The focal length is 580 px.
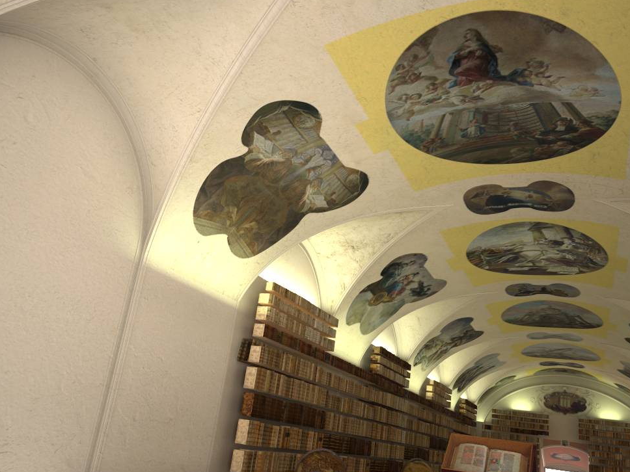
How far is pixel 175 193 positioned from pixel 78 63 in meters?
2.53

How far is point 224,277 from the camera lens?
12.0m

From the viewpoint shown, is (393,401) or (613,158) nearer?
(613,158)

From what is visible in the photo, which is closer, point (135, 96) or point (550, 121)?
point (135, 96)

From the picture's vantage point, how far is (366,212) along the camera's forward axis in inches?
535

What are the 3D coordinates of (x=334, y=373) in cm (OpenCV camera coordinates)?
(58, 416, 1738)

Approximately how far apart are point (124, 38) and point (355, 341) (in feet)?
41.1

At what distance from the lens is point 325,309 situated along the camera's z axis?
16782mm

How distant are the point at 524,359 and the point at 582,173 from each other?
2294 cm

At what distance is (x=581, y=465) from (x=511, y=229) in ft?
92.3

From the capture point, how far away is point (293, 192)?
11849 millimetres

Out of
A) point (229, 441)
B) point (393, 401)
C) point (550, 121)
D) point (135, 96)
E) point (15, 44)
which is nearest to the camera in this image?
point (15, 44)

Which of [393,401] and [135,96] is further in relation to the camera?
[393,401]

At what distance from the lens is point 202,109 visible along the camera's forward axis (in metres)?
9.26

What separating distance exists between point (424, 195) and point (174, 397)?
7.06m

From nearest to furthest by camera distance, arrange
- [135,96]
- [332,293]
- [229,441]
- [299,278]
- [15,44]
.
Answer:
[15,44], [135,96], [229,441], [299,278], [332,293]

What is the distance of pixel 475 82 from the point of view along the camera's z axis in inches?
379

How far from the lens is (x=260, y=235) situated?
482 inches

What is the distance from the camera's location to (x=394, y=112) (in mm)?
10427

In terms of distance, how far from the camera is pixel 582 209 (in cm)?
1336

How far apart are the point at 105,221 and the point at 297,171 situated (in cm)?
381

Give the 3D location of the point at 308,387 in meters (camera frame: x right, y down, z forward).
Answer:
(-0.17, 3.82, 14.47)

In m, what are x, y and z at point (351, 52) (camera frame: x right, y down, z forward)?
(0.56, -2.84, 8.94)
